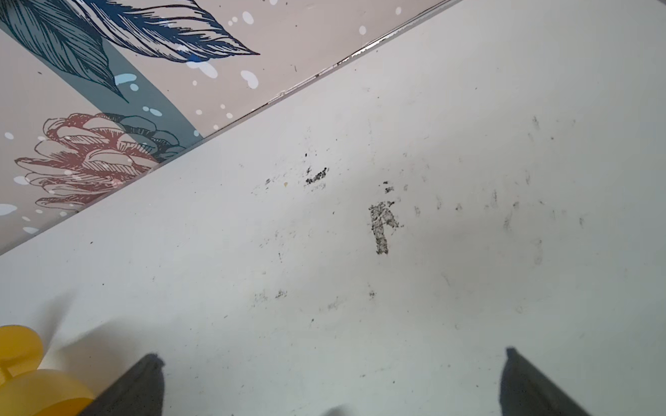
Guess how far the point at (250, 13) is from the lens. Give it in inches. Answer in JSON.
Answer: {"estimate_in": 15.5}
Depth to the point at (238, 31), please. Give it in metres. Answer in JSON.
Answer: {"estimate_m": 0.407}
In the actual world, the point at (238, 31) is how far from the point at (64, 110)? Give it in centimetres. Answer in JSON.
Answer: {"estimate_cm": 26.1}
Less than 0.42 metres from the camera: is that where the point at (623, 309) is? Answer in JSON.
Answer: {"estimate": true}
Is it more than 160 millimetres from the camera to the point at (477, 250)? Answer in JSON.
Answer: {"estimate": true}
